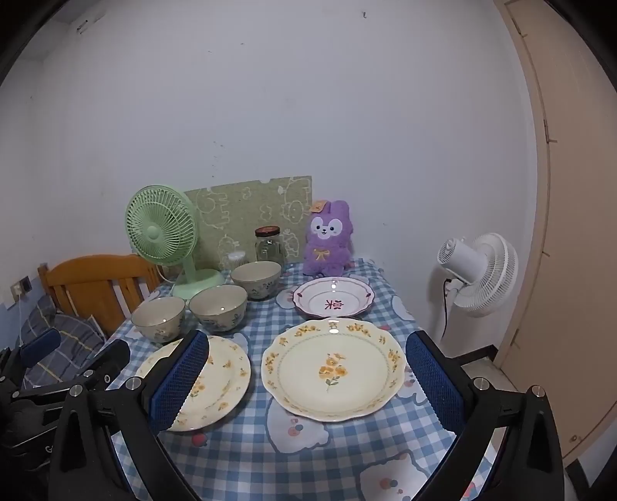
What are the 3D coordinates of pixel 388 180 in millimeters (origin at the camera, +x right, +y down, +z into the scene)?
(262, -272, 696)

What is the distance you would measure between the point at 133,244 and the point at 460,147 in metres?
1.108

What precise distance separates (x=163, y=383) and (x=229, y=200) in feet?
2.288

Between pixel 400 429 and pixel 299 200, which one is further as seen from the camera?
pixel 299 200

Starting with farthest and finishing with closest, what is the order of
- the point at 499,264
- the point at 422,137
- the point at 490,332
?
the point at 490,332, the point at 422,137, the point at 499,264

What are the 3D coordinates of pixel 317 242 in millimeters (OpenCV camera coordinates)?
(31, -62, 653)

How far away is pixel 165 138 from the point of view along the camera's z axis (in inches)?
23.42

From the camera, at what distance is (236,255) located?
69.1cm

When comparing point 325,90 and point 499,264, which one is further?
point 325,90

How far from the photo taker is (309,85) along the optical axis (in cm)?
57.2

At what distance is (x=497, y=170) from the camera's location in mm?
682

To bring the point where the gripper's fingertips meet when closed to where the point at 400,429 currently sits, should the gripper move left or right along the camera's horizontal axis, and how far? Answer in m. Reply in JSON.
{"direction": "right", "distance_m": 0.119}

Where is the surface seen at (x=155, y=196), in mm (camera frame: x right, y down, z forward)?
(-357, -161, 462)

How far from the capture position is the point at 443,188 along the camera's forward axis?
71.0 cm

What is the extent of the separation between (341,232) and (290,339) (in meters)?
0.355

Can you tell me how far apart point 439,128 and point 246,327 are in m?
0.852

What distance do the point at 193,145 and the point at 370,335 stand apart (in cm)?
71.7

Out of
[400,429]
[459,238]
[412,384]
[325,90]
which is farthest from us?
[459,238]

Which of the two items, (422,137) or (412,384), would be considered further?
(422,137)

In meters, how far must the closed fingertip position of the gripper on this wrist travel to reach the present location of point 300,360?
0.267

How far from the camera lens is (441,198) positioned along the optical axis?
722 millimetres

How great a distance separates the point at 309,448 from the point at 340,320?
23.8 centimetres

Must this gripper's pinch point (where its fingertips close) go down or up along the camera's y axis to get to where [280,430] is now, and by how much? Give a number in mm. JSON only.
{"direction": "down", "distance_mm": 178}

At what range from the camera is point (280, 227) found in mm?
737

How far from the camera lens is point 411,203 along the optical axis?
0.726 metres

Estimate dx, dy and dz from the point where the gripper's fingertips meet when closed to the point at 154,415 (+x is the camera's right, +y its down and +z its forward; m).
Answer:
(-0.053, 0.015, -0.072)

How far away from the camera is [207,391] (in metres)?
0.305
